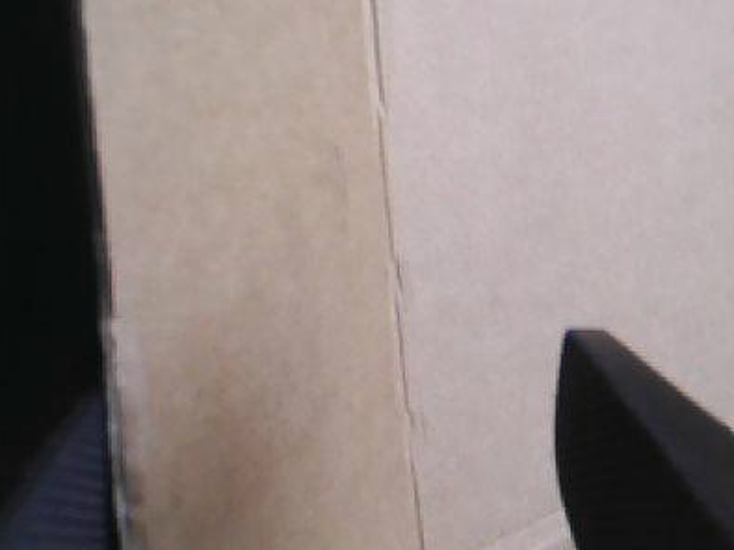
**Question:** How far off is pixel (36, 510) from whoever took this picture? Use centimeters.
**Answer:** Approximately 8.5 centimeters.

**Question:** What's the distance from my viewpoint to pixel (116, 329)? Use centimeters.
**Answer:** Approximately 10.6 centimeters.

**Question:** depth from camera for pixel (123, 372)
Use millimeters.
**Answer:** Approximately 108 millimeters.

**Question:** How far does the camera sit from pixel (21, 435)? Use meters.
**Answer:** Approximately 0.094 meters.

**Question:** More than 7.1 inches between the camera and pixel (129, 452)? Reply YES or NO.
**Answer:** NO.

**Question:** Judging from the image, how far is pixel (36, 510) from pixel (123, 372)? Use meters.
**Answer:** Approximately 0.025 meters.

